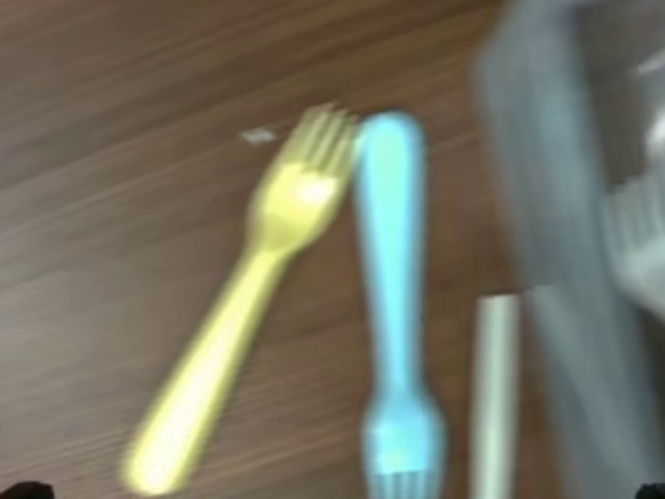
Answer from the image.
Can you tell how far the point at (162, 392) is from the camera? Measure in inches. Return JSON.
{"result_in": 11.1}

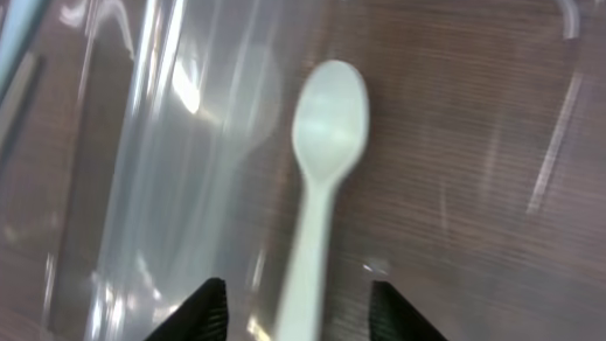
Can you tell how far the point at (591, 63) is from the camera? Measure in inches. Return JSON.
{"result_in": 6.1}

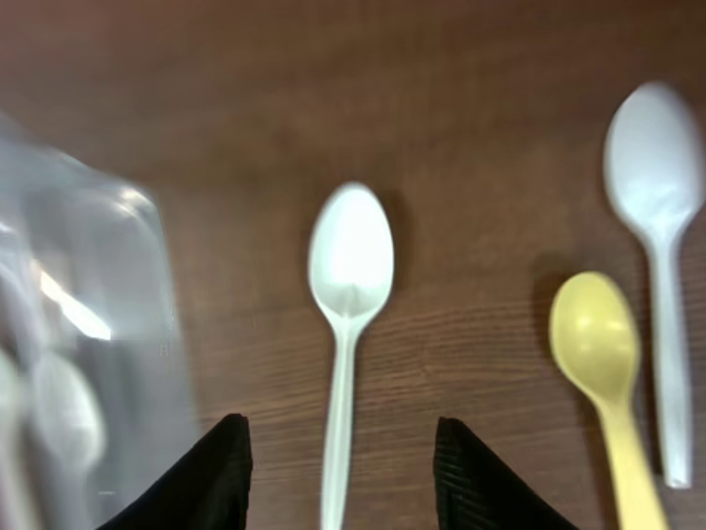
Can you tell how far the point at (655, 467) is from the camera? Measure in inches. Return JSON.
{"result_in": 8.2}

